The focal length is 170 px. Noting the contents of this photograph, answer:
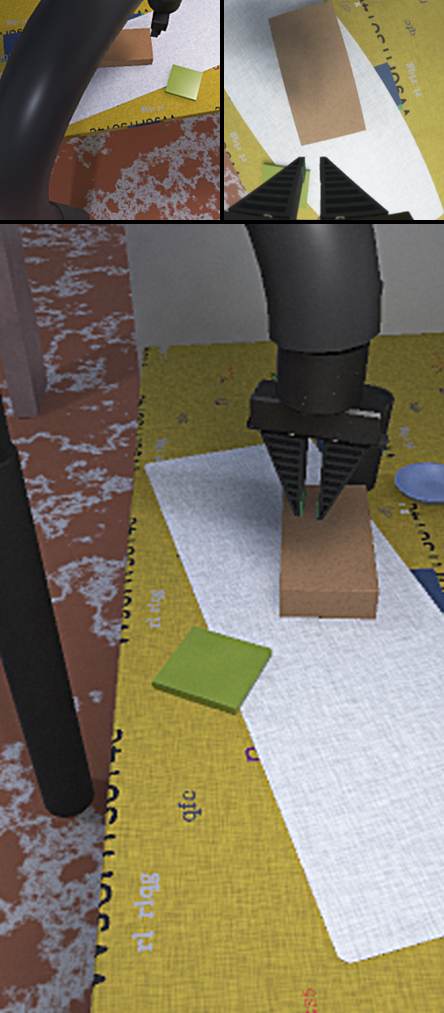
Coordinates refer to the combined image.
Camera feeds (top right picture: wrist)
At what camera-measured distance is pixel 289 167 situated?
12.7cm

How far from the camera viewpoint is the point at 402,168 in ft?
0.901

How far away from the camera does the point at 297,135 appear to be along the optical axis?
261mm

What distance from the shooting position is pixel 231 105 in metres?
0.252

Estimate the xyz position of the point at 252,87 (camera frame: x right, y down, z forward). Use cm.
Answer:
(-12.6, -3.6, 24.9)

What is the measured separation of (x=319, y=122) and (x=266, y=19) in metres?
0.183

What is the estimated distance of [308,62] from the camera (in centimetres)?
21.5

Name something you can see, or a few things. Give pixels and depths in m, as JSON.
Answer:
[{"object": "box", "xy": [316, 74], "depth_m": 0.217}]

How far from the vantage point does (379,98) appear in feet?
0.847

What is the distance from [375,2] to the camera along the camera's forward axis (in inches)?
9.44

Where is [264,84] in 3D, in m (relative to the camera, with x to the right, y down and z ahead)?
(-0.106, -0.039, 0.250)

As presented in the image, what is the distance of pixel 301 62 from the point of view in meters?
0.215
